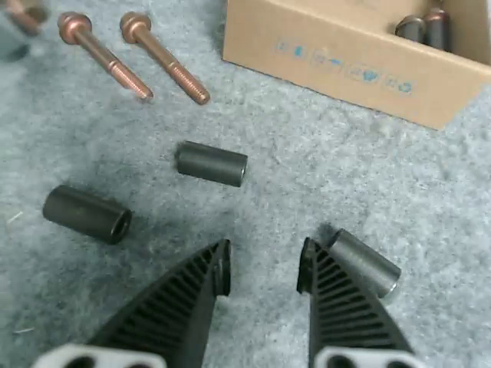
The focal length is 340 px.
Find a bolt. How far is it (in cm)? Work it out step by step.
Pixel: (135, 24)
Edge pixels: (125, 14), (191, 97)
Span in pixels = √((191 - 125)² + (97 - 14)²) = 106 px
Real span ≈ 6.7 cm
Depth = focal length × real span / span in pixels = 340 × 6.7 / 106 = 21.5 cm
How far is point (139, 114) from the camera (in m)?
0.200
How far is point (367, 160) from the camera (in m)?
0.208
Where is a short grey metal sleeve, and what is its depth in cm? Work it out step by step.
Pixel: (202, 161)
Edge pixels: (177, 155), (245, 171)
Span in pixels = √((245 - 177)² + (171 - 155)²) = 70 px
Real span ≈ 3.5 cm
Depth = focal length × real span / span in pixels = 340 × 3.5 / 70 = 17.0 cm
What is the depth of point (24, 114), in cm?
18.9
